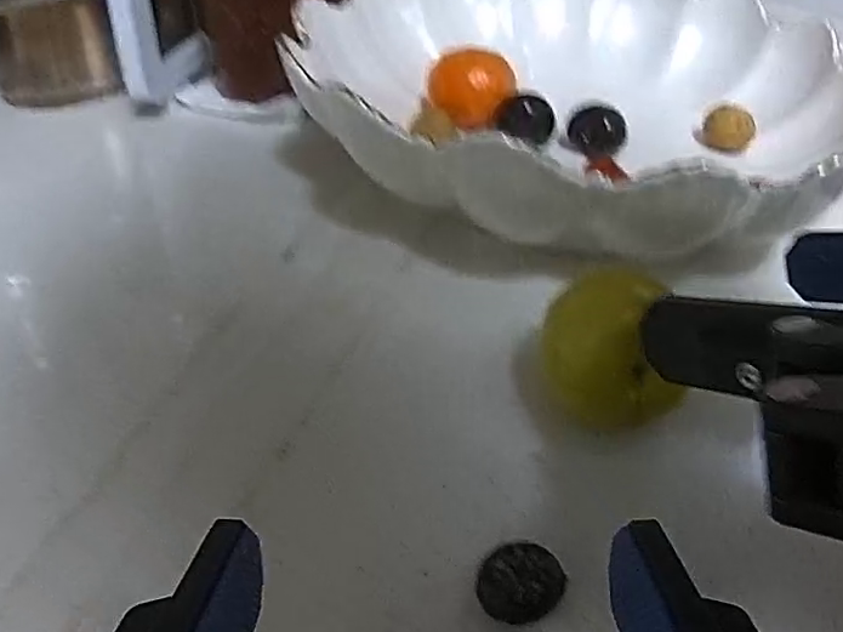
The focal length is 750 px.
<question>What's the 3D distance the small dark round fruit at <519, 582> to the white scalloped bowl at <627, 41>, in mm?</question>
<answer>351</answer>
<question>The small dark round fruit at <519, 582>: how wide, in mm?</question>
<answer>22</answer>
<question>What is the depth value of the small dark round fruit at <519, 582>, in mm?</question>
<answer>177</answer>
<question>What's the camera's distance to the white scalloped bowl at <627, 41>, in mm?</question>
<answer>414</answer>
